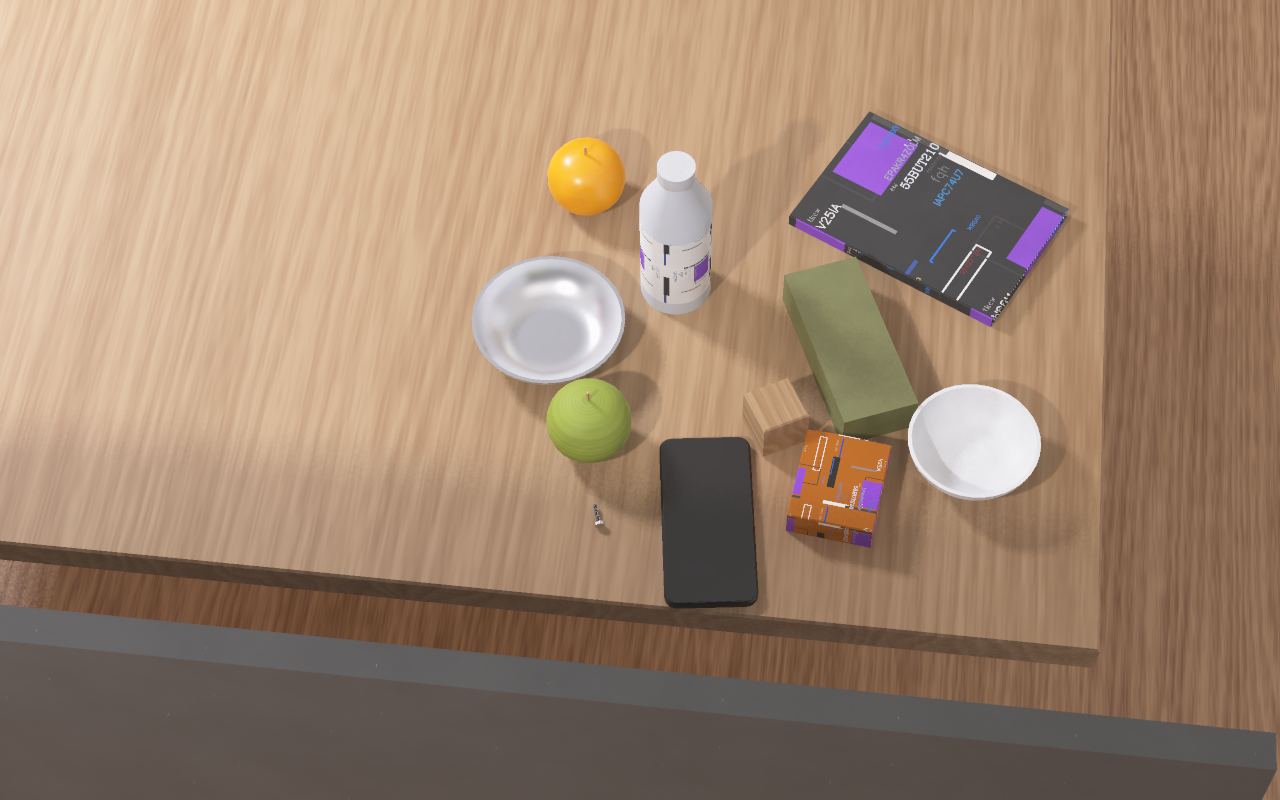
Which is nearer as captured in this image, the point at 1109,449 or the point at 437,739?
the point at 437,739

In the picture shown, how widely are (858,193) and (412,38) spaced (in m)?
0.425

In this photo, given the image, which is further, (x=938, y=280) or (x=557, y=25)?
(x=557, y=25)

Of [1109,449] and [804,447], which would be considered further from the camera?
[1109,449]

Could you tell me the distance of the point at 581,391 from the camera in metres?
1.936

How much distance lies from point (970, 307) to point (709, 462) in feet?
0.846

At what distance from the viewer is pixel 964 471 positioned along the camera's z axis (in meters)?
1.960

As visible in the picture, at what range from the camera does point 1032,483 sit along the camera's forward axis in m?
1.958

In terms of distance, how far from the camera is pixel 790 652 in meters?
2.565

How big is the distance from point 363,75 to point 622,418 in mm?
449

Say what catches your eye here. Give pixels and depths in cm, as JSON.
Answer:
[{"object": "block", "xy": [849, 350], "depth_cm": 198.5}, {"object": "bowl", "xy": [548, 320], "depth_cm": 204.0}]

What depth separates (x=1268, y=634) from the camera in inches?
101.23

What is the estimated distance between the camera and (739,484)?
1951mm

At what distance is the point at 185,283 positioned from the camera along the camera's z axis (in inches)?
81.41

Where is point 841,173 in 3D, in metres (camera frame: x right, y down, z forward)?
(0.170, -0.191, 2.107)

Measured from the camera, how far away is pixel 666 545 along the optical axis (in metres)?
1.922

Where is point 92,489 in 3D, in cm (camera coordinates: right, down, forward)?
(-42.9, 7.0, 196.3)

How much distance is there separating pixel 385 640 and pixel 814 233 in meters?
0.748
